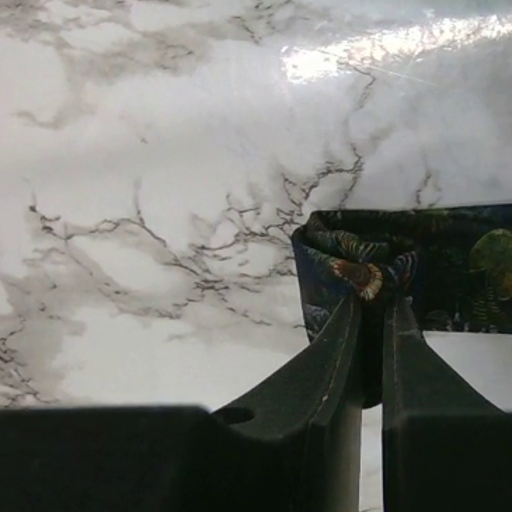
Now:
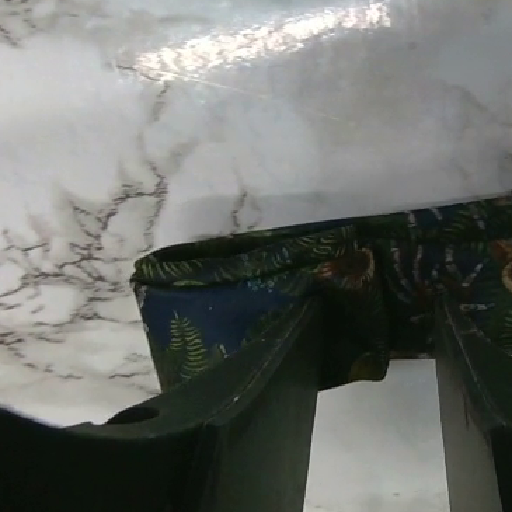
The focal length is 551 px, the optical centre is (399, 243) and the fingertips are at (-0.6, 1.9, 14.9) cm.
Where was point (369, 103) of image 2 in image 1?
out of view
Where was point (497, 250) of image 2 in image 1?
out of view
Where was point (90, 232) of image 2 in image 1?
[294, 200]
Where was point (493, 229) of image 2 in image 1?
out of view
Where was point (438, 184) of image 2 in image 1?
out of view
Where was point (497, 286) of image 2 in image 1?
out of view
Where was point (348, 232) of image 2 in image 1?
out of view
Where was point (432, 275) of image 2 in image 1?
out of view
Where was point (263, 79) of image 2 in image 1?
[457, 75]
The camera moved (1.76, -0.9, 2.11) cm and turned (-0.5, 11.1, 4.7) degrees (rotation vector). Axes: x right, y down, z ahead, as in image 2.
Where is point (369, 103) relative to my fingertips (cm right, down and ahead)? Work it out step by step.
Match in image 1: out of view, so can't triangulate
Depth by eye ~ 14.9 cm
Right of the camera = (x - centre x) * depth / focal length = (369 - 399) * 14.9 / 551 = -0.8 cm
Down from the camera = (y - centre y) * depth / focal length = (103 - 243) * 14.9 / 551 = -3.8 cm
Offset = (right, down, depth) - fingertips = (-0.8, -3.8, 14.9) - (-0.6, 1.9, 14.9) = (-0.2, -5.7, 0.0) cm
If I closed now, would that point be between the fingertips? no
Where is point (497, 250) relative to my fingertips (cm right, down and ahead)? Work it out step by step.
Match in image 1: out of view, so can't triangulate
Depth by eye ~ 15.0 cm
Right of the camera = (x - centre x) * depth / focal length = (497 - 399) * 15.0 / 551 = 2.7 cm
Down from the camera = (y - centre y) * depth / focal length = (250 - 243) * 15.0 / 551 = 0.2 cm
Offset = (right, down, depth) - fingertips = (2.7, 0.2, 15.0) - (-0.6, 1.9, 14.9) = (3.3, -1.7, 0.1) cm
If I closed now, would that point be between the fingertips? maybe
